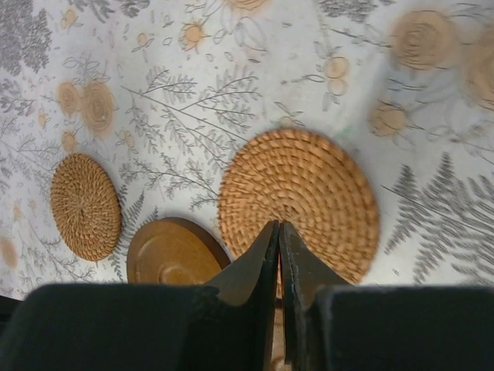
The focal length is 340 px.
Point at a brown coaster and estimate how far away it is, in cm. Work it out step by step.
Position in the image: (83, 199)
Endpoints: (72, 155), (98, 259)
Apparent size = sqrt((98 - 72)**2 + (259 - 155)**2) = 107 px
Real size ~ 9.7 cm
Distance = focal length * real size / apparent size = 340 * 9.7 / 107 = 30.8 cm
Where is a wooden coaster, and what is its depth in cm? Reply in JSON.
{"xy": [290, 175], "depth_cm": 20.1}
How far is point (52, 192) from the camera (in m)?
0.33
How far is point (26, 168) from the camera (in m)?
0.35
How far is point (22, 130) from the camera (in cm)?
34.7
